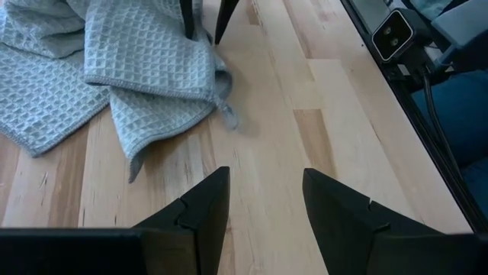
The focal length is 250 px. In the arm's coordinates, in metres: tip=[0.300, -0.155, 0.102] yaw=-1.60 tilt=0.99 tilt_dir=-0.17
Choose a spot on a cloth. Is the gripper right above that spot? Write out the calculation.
Cloth: at (114, 72)
Spot straight below the gripper: (235, 236)
Gap right in the picture ≈ -0.108 m
Gap up in the picture ≈ 0.114 m
Picture right, in the arm's axes = (cos(yaw), sin(yaw)) = (cos(-1.60), sin(-1.60)) = (-0.029, -1.000)
Picture up, in the arm's axes = (-sin(yaw), cos(yaw)) = (1.000, -0.029)
Move = gap right × picture right + gap up × picture up = -0.108 × (-0.029, -1.000) + 0.114 × (1.000, -0.029) = (0.117, 0.105) m
Goal = tip + move = (0.300, -0.155) + (0.117, 0.105) = (0.417, -0.050) m
Distance to move = √(0.117² + 0.105²) = 0.157 m
Lined up (within 0.02 m)? 0.157 ≥ 0.02, so no
